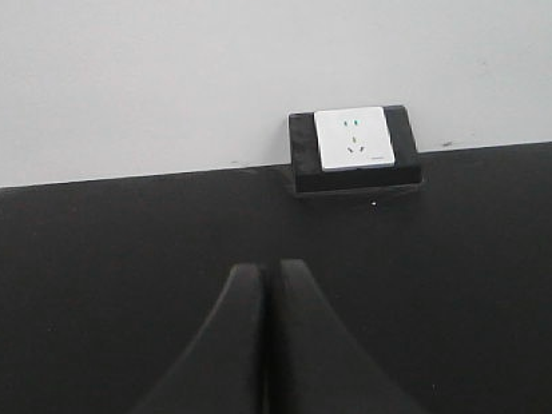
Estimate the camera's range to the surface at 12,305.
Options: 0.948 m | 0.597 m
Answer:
0.597 m
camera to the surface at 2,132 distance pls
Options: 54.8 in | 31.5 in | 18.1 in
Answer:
31.5 in
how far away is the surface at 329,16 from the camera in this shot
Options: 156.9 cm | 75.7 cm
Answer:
75.7 cm
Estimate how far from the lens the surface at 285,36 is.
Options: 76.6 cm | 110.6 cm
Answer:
76.6 cm
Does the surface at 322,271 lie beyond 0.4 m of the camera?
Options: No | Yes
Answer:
Yes
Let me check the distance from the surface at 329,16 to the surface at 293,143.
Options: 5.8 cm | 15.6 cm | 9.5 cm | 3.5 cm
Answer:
15.6 cm
